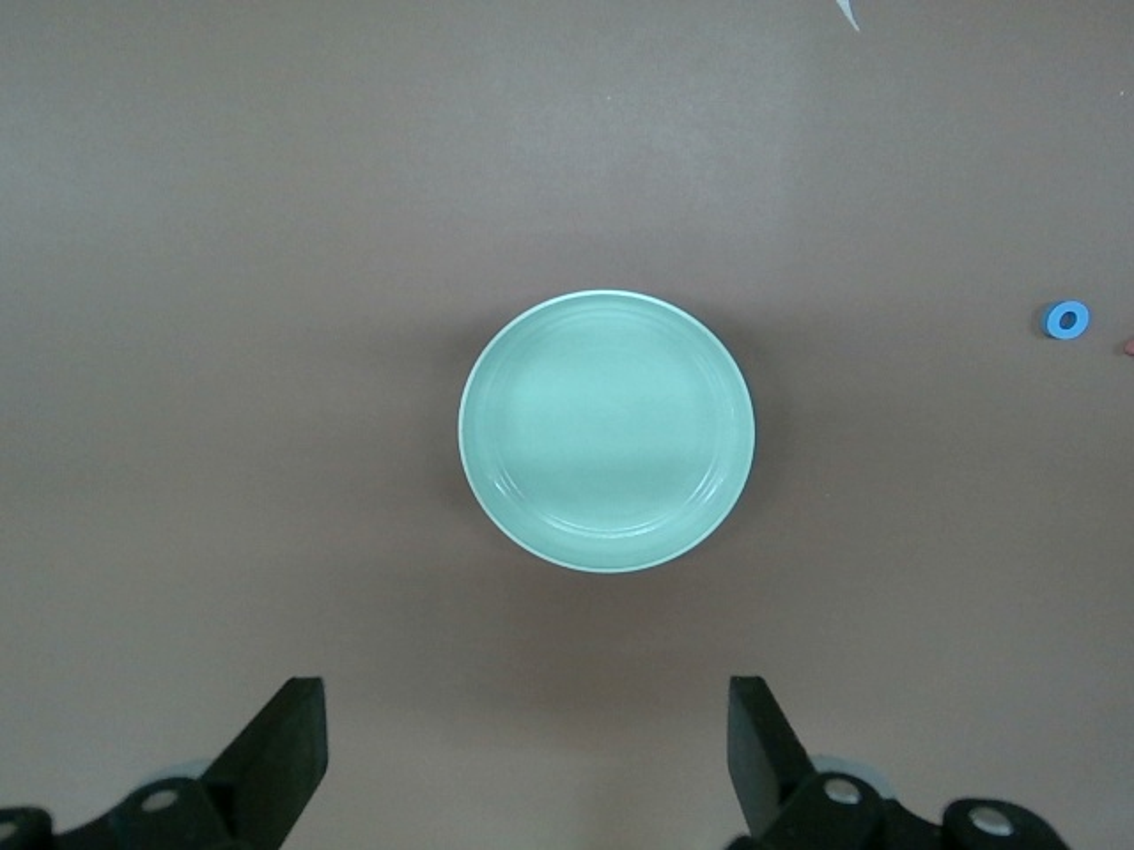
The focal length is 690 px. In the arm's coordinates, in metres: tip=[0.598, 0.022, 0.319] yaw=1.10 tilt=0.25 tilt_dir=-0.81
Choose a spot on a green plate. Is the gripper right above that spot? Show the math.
Green plate: pixel (606, 431)
Where the gripper would land: (595, 373)
Gap right in the picture ≈ 0.007 m
Gap up in the picture ≈ -0.040 m
Picture right, in the arm's axes = (cos(yaw), sin(yaw)) = (cos(1.10), sin(1.10)) = (0.454, 0.891)
Picture up, in the arm's axes = (-sin(yaw), cos(yaw)) = (-0.891, 0.454)
Move = gap right × picture right + gap up × picture up = 0.007 × (0.454, 0.891) + (-0.040) × (-0.891, 0.454) = (0.039, -0.012) m
Target = tip + move = (0.598, 0.022) + (0.039, -0.012) = (0.637, 0.010) m
Length of the move = √(0.039² + (-0.012)²) = 0.041 m
Lined up (within 0.02 m)? 0.041 ≥ 0.02, so no
